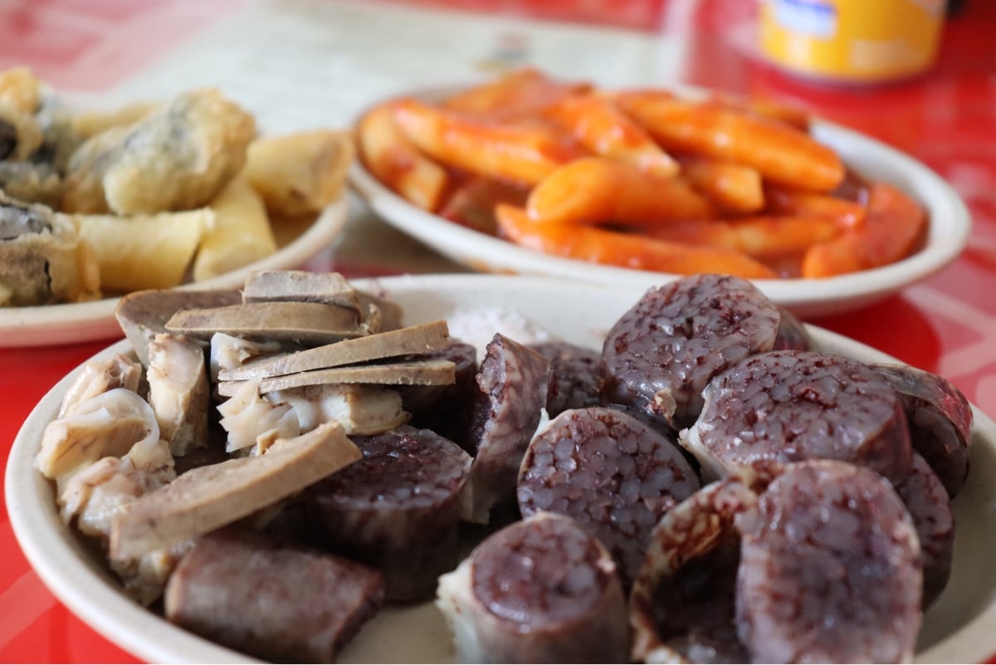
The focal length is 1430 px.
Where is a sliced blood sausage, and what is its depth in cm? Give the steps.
Position in the image: (800, 418)
Edges: (682, 432), (903, 416)
Size in the image = sqrt((903 - 682)^2 + (432 - 416)^2) = 222 px
Physical size ≈ 5.4 cm
Depth = focal length * physical size / size in the image = 1430 * 5.4 / 222 = 34.8 cm
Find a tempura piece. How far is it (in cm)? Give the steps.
Position in the image: (163, 158)
Edges: (63, 200), (254, 123)
Size in the image = sqrt((254 - 63)^2 + (200 - 123)^2) = 206 px
Physical size ≈ 7.0 cm
Depth = focal length * physical size / size in the image = 1430 * 7.0 / 206 = 48.6 cm
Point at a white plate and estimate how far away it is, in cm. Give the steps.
Position in the image: (778, 290)
Edges: (374, 211), (967, 231)
Size in the image = sqrt((967 - 374)^2 + (231 - 211)^2) = 593 px
Physical size ≈ 21.0 cm
Depth = focal length * physical size / size in the image = 1430 * 21.0 / 593 = 50.6 cm
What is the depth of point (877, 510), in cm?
32.6
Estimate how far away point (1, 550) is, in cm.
38.0
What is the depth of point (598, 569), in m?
0.328
